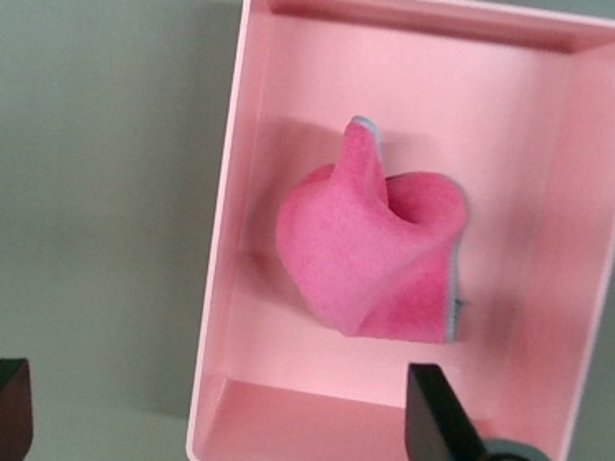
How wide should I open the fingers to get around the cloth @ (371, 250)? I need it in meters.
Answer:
0.132
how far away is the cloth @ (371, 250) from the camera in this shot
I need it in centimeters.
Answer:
42.7
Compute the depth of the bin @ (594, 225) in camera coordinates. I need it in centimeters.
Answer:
41.0
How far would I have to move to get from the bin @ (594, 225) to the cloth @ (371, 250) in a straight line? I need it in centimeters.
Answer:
14.4
